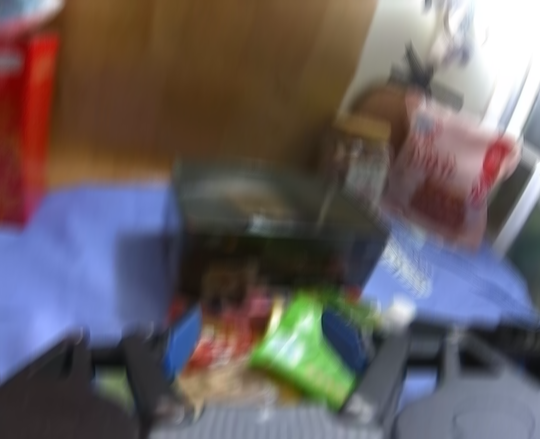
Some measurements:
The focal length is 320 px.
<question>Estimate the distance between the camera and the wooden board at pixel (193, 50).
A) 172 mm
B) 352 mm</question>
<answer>B</answer>
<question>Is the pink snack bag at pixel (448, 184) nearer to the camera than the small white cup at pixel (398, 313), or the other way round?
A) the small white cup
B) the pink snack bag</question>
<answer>A</answer>
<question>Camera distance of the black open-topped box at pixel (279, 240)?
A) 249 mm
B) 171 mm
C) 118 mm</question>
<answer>A</answer>
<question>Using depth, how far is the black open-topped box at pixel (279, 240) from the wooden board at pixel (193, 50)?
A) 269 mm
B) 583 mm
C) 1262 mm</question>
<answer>A</answer>
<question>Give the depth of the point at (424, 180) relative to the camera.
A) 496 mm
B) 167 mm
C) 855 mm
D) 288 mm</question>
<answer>A</answer>
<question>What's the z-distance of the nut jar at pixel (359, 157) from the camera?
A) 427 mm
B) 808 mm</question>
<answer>A</answer>
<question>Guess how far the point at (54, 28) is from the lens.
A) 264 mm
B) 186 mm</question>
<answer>A</answer>
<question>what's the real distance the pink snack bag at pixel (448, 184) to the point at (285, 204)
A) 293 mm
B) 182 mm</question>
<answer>A</answer>
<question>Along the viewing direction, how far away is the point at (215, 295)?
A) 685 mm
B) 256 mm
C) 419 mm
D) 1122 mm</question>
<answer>B</answer>
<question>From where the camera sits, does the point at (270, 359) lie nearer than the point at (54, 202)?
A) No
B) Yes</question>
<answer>B</answer>
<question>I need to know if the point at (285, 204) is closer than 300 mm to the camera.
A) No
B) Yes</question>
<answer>A</answer>
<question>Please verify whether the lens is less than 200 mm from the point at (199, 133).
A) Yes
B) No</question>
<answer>B</answer>
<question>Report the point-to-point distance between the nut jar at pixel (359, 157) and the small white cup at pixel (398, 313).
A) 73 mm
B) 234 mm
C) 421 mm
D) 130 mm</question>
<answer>B</answer>
